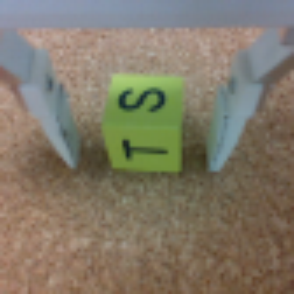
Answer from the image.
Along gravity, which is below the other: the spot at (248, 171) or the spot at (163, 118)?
the spot at (248, 171)
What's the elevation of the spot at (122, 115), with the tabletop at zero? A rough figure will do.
3 cm
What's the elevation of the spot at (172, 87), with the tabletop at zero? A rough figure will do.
3 cm
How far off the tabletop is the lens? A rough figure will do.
15 cm
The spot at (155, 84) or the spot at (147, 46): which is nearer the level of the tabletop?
the spot at (147, 46)
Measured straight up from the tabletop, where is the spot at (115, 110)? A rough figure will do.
3 cm
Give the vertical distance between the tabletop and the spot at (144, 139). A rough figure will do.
2 cm
